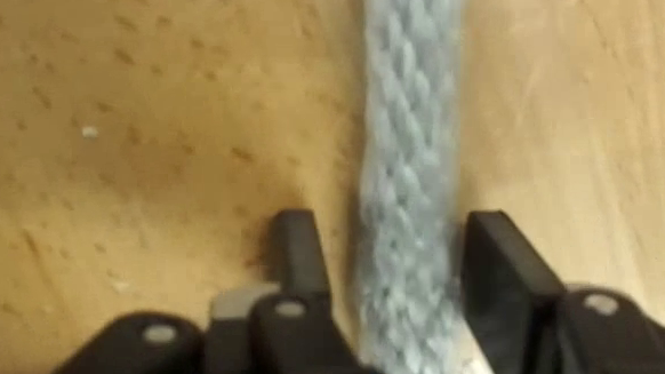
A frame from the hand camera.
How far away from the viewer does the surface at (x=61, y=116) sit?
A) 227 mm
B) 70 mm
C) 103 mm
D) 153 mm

D

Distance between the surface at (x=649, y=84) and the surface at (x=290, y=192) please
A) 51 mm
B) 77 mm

B

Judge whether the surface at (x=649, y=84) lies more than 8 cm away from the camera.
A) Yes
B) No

A

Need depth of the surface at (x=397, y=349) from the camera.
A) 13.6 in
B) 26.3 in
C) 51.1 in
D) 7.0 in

D

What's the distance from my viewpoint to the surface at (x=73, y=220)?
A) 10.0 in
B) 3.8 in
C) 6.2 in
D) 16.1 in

C

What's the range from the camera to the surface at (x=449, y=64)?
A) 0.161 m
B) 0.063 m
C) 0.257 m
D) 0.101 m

A

